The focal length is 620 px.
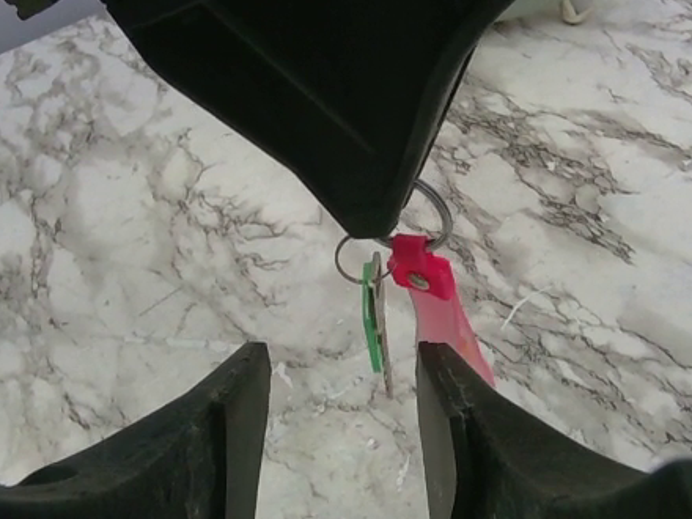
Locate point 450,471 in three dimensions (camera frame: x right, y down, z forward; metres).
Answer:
(0.015, 0.030, 0.086)

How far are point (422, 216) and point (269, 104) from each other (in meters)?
0.28

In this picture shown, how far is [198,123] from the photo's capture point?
49.9 centimetres

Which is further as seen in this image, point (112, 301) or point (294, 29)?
point (112, 301)

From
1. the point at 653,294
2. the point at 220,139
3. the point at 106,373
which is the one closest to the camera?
the point at 653,294

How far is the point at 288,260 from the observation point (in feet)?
1.29

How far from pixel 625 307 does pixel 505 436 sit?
0.28 meters

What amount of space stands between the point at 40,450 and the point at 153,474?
31.2cm

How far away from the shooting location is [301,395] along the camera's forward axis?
0.33m

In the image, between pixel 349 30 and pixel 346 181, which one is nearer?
pixel 349 30

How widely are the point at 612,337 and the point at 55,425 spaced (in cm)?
30.9

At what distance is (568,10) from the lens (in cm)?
50.4

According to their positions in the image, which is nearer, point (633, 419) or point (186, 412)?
point (186, 412)

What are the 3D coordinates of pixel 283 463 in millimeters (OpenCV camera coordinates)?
(-31, 103, 311)

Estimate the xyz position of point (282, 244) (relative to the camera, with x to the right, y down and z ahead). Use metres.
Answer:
(-0.041, -0.009, 0.404)

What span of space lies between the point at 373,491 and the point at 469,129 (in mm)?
266

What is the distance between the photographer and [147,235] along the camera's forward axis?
0.43 m

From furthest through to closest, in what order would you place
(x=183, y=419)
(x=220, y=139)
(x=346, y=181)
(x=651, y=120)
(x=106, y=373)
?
(x=220, y=139)
(x=651, y=120)
(x=106, y=373)
(x=346, y=181)
(x=183, y=419)

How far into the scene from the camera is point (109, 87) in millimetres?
554

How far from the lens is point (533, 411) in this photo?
306 mm

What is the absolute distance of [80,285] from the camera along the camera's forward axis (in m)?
0.41

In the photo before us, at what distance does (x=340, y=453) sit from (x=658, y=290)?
0.646ft

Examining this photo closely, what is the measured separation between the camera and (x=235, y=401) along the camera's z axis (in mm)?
104
